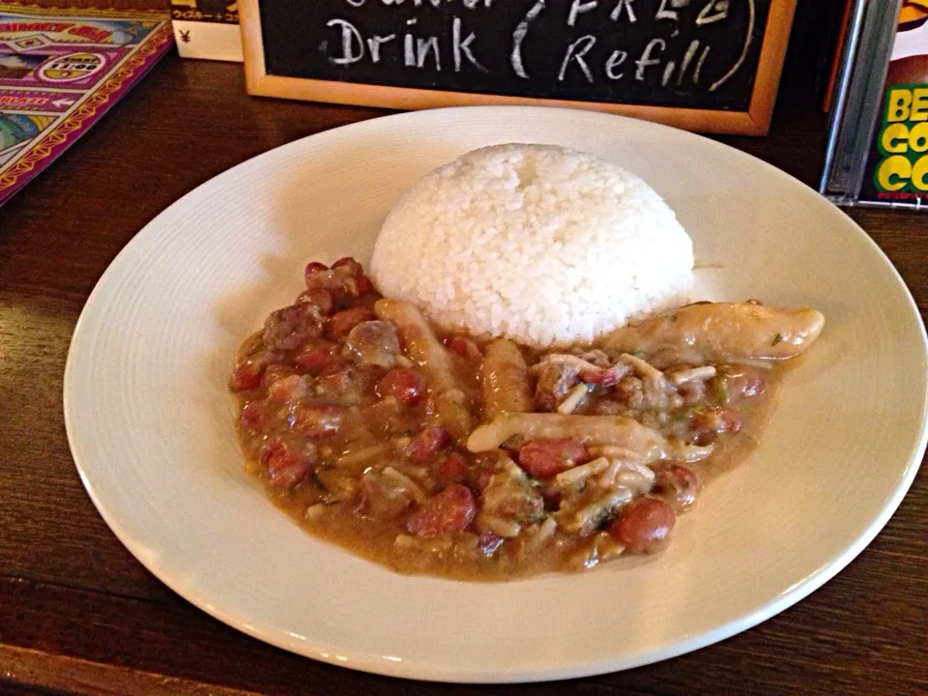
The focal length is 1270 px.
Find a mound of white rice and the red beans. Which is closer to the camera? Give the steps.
Mound of white rice: pixel (533, 246), depth ≈ 44.2 cm
Red beans: pixel (551, 456), depth ≈ 36.9 cm
Depths: 36.9 < 44.2
Closer: red beans
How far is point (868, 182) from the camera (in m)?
0.474
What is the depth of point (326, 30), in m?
0.526
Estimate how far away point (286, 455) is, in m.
0.373
